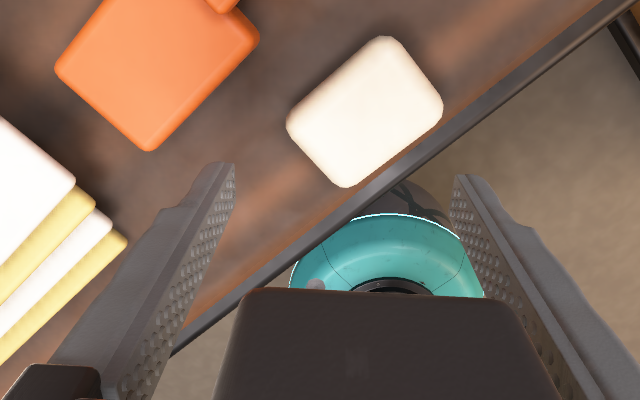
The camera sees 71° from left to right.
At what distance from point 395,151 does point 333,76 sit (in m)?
0.041

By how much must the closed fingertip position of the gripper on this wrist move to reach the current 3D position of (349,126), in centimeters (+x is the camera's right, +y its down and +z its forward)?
(0.4, -2.6, 1.6)

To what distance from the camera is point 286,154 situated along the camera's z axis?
21.0 cm

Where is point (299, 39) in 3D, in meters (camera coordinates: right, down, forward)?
(-0.009, -0.067, 0.186)

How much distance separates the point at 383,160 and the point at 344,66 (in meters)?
0.043

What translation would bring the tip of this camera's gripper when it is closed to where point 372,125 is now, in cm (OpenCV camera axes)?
(1.3, -2.6, 1.6)

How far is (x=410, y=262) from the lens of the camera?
0.741 m

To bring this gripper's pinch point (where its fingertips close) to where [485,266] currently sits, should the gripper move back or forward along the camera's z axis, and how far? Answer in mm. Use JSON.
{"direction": "back", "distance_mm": 41}

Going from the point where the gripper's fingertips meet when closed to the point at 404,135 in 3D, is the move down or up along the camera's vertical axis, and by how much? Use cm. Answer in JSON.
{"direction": "up", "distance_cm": 2.2}

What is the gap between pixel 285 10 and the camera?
181 mm

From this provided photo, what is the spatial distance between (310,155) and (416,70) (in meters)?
0.056

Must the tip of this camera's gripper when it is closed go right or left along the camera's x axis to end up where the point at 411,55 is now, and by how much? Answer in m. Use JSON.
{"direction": "right", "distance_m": 0.030}

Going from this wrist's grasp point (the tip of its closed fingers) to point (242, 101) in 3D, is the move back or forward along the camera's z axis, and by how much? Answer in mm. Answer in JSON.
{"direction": "forward", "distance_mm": 31}

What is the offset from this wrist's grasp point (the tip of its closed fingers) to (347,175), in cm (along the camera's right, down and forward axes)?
(0.3, -0.6, 2.6)

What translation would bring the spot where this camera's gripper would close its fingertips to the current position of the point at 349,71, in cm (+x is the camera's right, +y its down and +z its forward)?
(0.3, -4.7, 0.9)

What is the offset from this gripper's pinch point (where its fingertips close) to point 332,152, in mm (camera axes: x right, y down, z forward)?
(-3, -16, 22)

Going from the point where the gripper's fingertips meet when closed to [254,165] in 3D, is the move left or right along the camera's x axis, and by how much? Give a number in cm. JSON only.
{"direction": "left", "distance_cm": 4.0}

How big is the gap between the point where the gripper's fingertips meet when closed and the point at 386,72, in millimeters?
49

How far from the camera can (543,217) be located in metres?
1.138

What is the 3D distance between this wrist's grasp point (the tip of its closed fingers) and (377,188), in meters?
0.106
